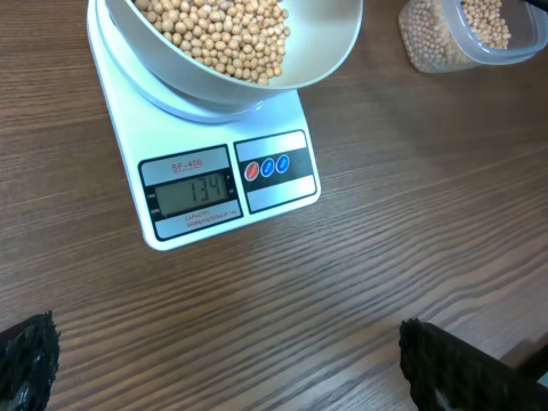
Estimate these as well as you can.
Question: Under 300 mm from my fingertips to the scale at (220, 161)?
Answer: Yes

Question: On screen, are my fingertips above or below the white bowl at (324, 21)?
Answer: Below

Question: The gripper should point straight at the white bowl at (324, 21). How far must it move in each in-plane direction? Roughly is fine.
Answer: 61 mm right, 75 mm up

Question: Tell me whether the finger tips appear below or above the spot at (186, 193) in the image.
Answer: Below

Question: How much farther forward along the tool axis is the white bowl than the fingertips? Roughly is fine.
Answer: 219 mm

